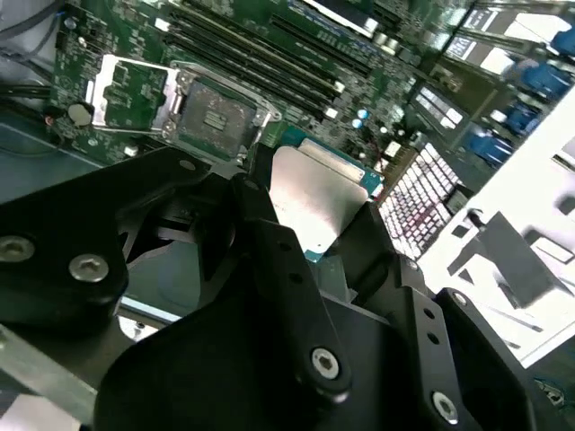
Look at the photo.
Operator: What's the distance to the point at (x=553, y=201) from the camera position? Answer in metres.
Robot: 0.362 metres.
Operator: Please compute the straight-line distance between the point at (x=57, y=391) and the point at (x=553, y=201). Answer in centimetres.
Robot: 43.9 centimetres.
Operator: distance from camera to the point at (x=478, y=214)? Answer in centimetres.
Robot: 18.8 centimetres.
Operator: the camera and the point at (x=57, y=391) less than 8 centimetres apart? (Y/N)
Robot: Y.
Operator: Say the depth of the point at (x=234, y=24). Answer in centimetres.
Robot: 27.8 centimetres.
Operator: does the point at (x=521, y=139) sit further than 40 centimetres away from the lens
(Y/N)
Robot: N.
